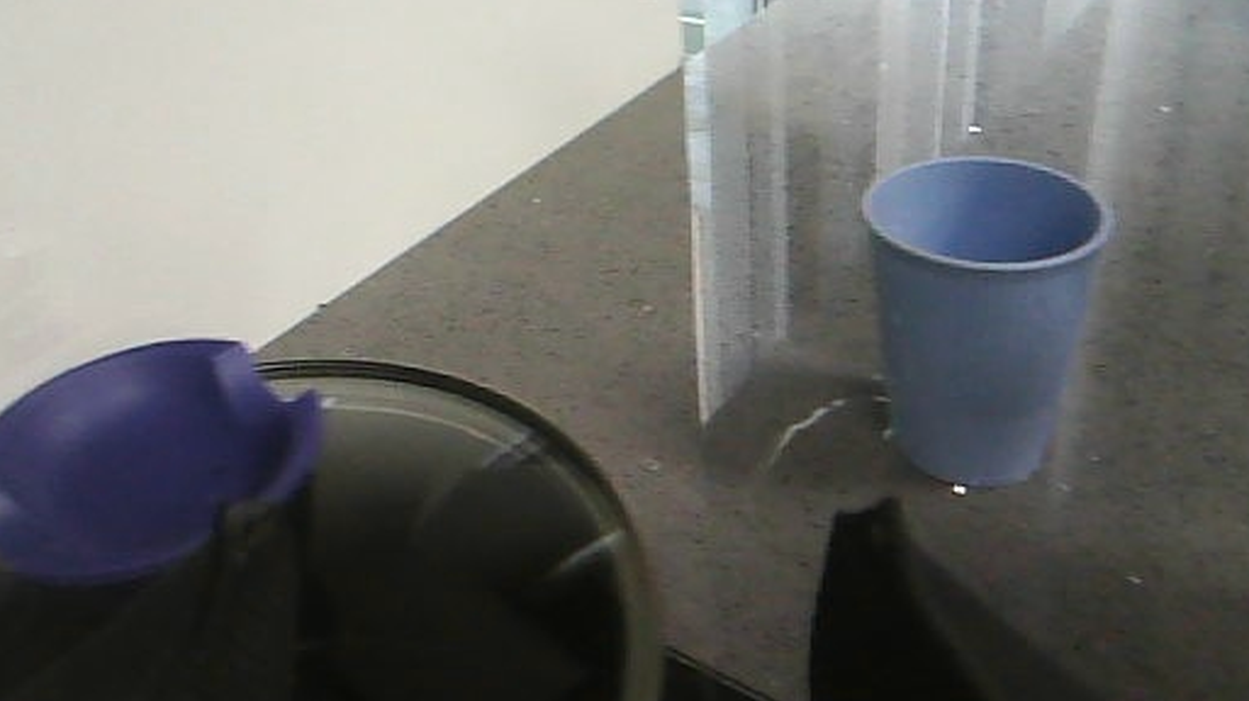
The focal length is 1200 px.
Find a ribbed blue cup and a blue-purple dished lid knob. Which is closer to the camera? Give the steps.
Ribbed blue cup: pixel (984, 239), depth: about 46.1 cm
Blue-purple dished lid knob: pixel (103, 475), depth: about 22.5 cm
Comparison: 22.5 < 46.1
Closer: blue-purple dished lid knob
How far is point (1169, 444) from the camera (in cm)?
46.2
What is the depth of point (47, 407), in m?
0.227
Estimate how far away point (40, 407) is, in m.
0.226
